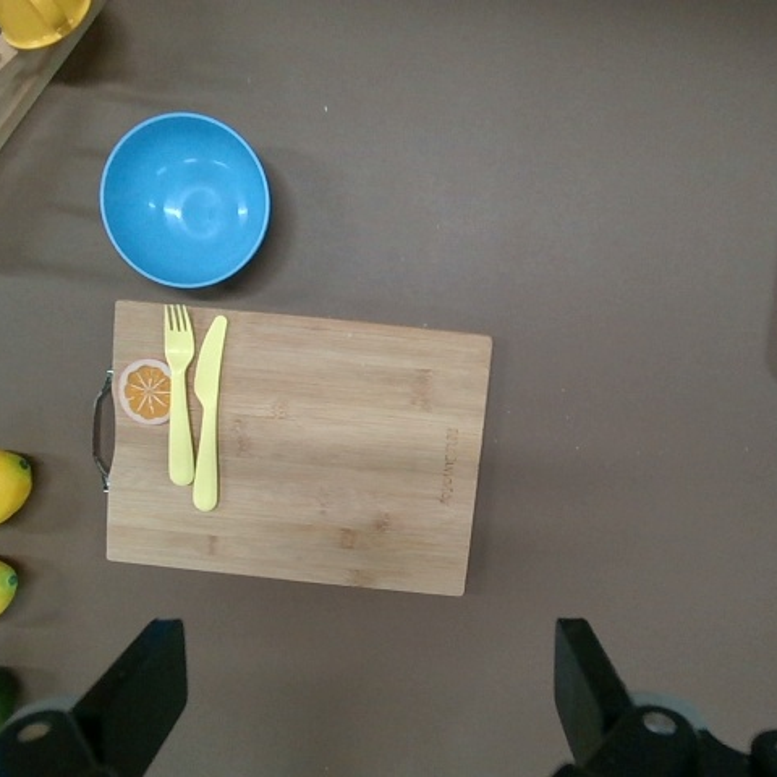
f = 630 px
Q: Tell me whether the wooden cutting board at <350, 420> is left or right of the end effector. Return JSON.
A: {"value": "left"}
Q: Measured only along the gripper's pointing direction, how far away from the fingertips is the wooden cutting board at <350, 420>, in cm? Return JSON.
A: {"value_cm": 39.0}
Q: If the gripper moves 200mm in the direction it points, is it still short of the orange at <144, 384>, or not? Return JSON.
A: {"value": true}
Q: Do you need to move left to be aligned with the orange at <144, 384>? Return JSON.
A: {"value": true}
